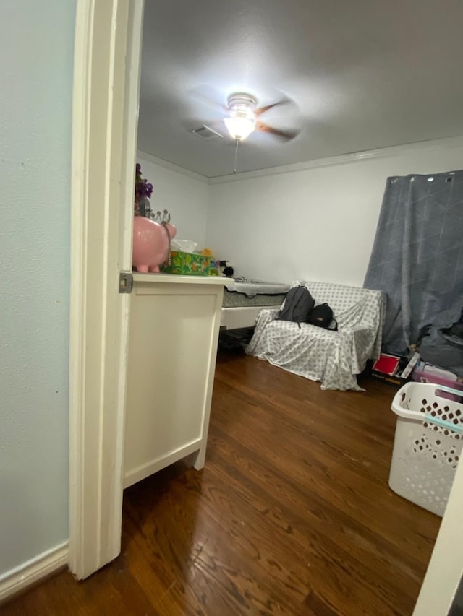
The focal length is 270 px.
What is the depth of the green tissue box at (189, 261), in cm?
105.3
